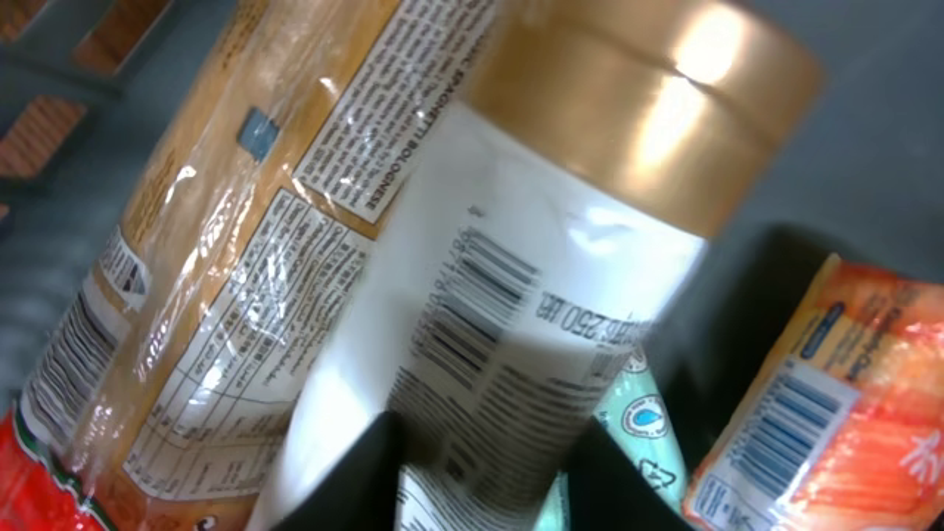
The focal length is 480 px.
Is a small rightward camera yaw a good way to centre the packet at column 823, row 462?
yes
Suppose this picture is shown in an ordinary, unmirrored preview. Does the barcode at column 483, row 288 appear on the left or right side of the packet at column 823, row 462?
left
Taking the top-left corner as the origin, which would have the minimum y pixel coordinate, the packet at column 823, row 462 or the barcode?
the barcode
If you cropped rows off the top of the photo one at a time, which of the packet at column 823, row 462 or the barcode would disappear first?
the barcode
